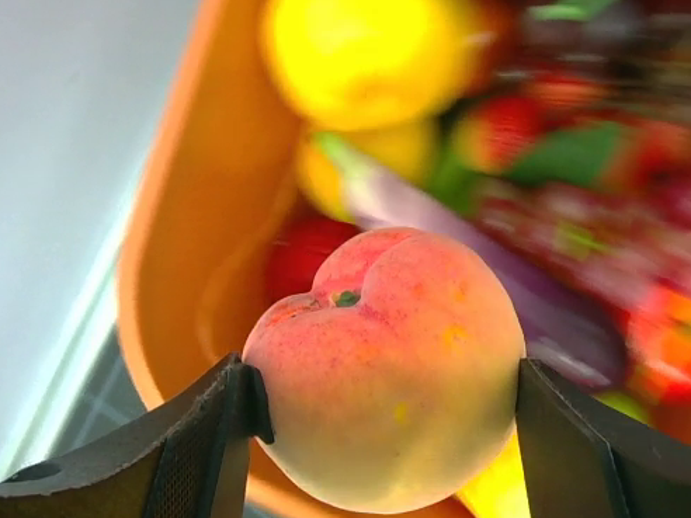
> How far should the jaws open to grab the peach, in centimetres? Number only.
7.1
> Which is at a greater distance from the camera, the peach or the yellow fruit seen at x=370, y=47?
yellow fruit
